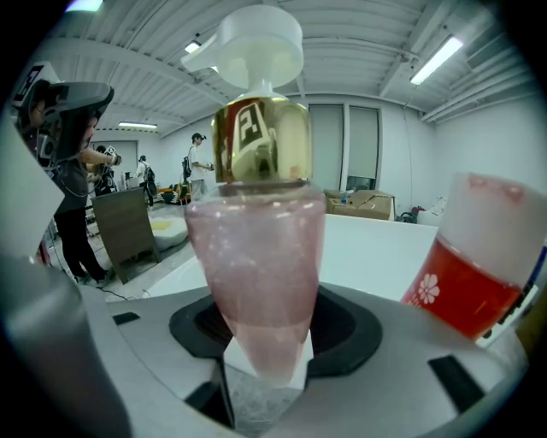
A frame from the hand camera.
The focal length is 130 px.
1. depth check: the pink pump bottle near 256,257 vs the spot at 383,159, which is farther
The spot at 383,159
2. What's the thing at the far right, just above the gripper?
It's a tilted container with a red lower part, a whitish upper part and a white flower print.
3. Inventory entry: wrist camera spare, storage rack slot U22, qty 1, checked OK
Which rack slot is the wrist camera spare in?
It's in slot U22.
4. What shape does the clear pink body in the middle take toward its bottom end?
It tapers down to a narrower end, like a cone.
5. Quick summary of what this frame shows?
Wide fisheye view of a gripper at a pink pump bottle with a gold collar, with a red-and-white container to the right and people working in a white room behind.
